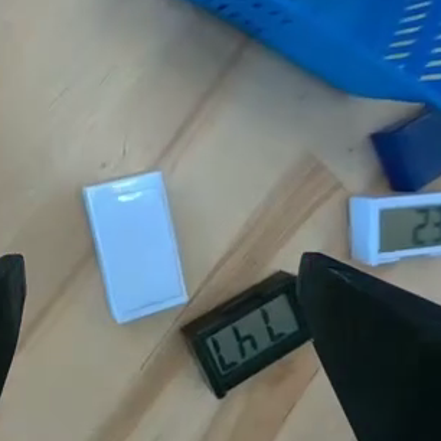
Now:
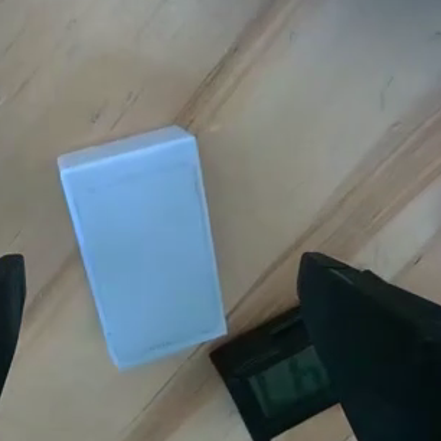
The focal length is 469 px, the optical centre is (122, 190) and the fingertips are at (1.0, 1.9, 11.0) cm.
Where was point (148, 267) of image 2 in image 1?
[137, 249]
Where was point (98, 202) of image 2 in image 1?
[107, 208]
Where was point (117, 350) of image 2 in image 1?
[119, 309]
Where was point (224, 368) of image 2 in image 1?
[190, 334]
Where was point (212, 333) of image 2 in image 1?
[179, 297]
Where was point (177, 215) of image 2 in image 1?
[153, 217]
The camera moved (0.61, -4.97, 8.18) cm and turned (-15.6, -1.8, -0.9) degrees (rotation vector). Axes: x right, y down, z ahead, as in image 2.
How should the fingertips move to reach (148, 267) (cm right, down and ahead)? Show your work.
Same point in image 1: (137, 249)
Lens distortion: small
Corrected for the turn = (137, 249) rotated by (15.6, 1.8, 0.9) degrees = (152, 121)
Shift in y = 121 - 267 = -146 px
Pixels from centre = 121 - 190 = -69 px
Depth = (focal length * move down - pixels from centre * move ahead) / shift = (469 * (-4.97) - (-69) * 8.18) / (-146) = (-2330.93 - (-564.42)) / (-146) = -1766.51 / (-146) = 12.1 cm
Right of the camera = (x - centre x) * depth / focal length = (148 - 122) * 12.1 / 469 = 0.7 cm
Down from the camera = (y - centre y) * depth / focal length = (267 - 190) * 12.1 / 469 = 2.0 cm
From the fingertips = (right, down, depth) - fingertips = (0.7, 2.0, 12.1) - (1.0, 1.9, 11.0) = (-0.3, 0.1, 1.1) cm
Is that point where the fingertips would close? maybe
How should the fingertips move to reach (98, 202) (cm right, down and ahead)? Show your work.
Same point in image 1: (107, 208)
Lens distortion: small
Corrected for the turn = (107, 208) rotated by (15.6, 1.8, 0.9) degrees = (122, 78)
Shift in y = 78 - 202 = -124 px
Pixels from centre = 78 - 190 = -112 px
Depth = (focal length * move down - pixels from centre * move ahead) / shift = (469 * (-4.97) - (-112) * 8.18) / (-124) = (-2330.93 - (-916.16)) / (-124) = -1414.77 / (-124) = 11.4 cm
Right of the camera = (x - centre x) * depth / focal length = (98 - 122) * 11.4 / 469 = -0.6 cm
Down from the camera = (y - centre y) * depth / focal length = (202 - 190) * 11.4 / 469 = 0.3 cm
From the fingertips = (right, down, depth) - fingertips = (-0.6, 0.3, 11.4) - (1.0, 1.9, 11.0) = (-1.6, -1.6, 0.4) cm
Is that point where the fingertips would close? maybe
